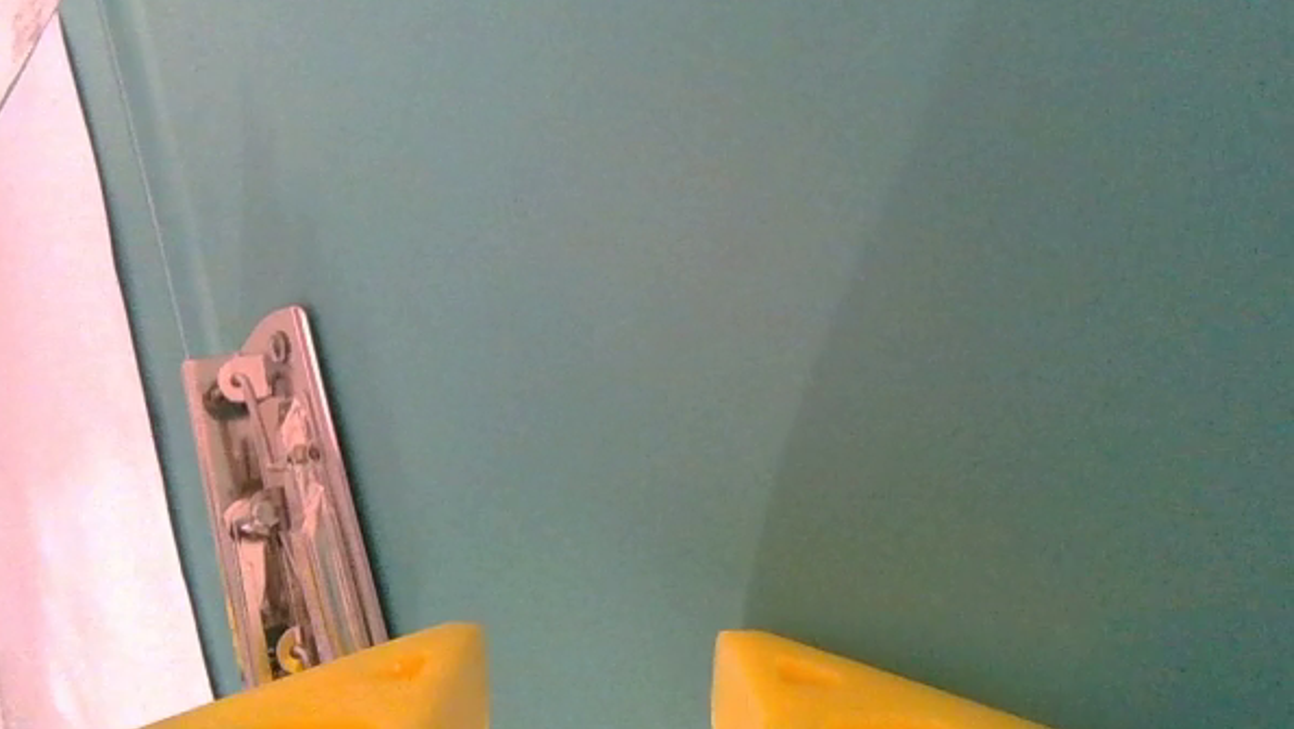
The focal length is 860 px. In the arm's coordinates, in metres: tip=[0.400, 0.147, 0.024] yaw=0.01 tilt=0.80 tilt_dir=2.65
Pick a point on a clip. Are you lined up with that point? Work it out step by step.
Clip: pixel (283, 508)
Where the gripper would land if it went straight down: (661, 641)
Error right in the image ≈ -0.081 m
Error up in the image ≈ 0.002 m
Image right, in the arm's axes = (cos(yaw), sin(yaw)) = (cos(0.01), sin(0.01)) = (1.000, 0.010)
Image up, in the arm's axes = (-sin(yaw), cos(yaw)) = (-0.010, 1.000)
Move = error right * image right + error up * image up = -0.081 * (1.000, 0.010) + 0.002 * (-0.010, 1.000) = (-0.081, 0.001) m
Goal = tip + move = (0.400, 0.147) + (-0.081, 0.001) = (0.319, 0.148) m
Length of the move = sqrt((-0.081)^2 + 0.001^2) = 0.081 m
Lined up (within 0.02 m)? 0.081 >= 0.02, so no
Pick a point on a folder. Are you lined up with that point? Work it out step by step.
Folder: pixel (664, 138)
Where the gripper would land if it went straight down: (661, 641)
Error right in the image ≈ 0.002 m
Error up in the image ≈ 0.058 m
Image right, in the arm's axes = (cos(yaw), sin(yaw)) = (cos(0.01), sin(0.01)) = (1.000, 0.010)
Image up, in the arm's axes = (-sin(yaw), cos(yaw)) = (-0.010, 1.000)
Move = error right * image right + error up * image up = 0.002 * (1.000, 0.010) + 0.058 * (-0.010, 1.000) = (0.001, 0.058) m
Goal = tip + move = (0.400, 0.147) + (0.001, 0.058) = (0.401, 0.205) m
Length of the move = sqrt(0.001^2 + 0.058^2) = 0.058 m
Lined up (within 0.02 m)? 0.058 >= 0.02, so no
